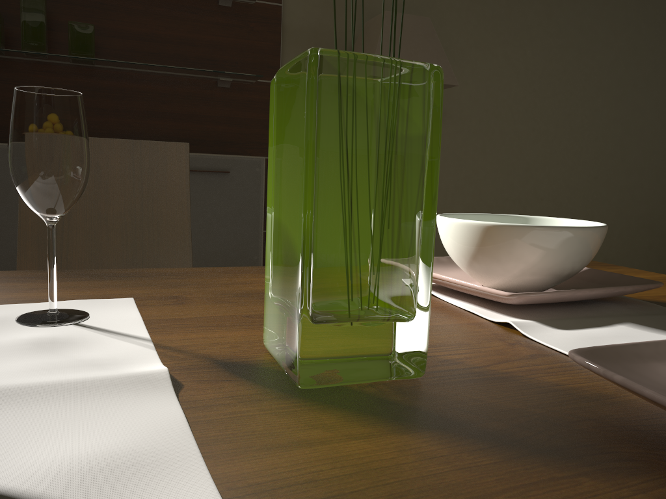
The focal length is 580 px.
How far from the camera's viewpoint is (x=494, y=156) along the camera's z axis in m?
3.72

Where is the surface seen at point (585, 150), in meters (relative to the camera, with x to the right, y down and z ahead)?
(1.74, -0.68, 3.98)

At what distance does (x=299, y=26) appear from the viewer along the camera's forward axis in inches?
125

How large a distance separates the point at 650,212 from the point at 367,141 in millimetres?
4492

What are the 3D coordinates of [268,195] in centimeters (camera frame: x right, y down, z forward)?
(-6, -5, 51)

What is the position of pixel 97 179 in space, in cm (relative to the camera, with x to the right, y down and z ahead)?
(-52, -15, 128)

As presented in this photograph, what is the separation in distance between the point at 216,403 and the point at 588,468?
0.24 m

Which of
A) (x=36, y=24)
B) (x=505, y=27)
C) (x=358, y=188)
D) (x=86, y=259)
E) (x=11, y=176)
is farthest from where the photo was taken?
(x=505, y=27)

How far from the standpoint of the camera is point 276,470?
1.04 feet

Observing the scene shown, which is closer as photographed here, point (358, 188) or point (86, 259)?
point (358, 188)

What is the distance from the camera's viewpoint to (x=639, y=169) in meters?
4.17

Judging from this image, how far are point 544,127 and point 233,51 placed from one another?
6.89ft

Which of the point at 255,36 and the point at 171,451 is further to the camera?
the point at 255,36

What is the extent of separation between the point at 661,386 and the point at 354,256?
9.4 inches

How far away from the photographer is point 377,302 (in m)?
0.44

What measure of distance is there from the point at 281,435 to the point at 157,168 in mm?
1074

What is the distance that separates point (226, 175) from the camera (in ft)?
9.03

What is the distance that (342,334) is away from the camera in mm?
437

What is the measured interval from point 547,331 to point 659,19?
4.35 metres

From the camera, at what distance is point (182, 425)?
1.18 ft

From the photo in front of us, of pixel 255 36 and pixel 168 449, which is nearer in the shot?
pixel 168 449

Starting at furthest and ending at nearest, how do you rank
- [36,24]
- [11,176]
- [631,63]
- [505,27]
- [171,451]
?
[631,63] → [505,27] → [36,24] → [11,176] → [171,451]

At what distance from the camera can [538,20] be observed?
370cm
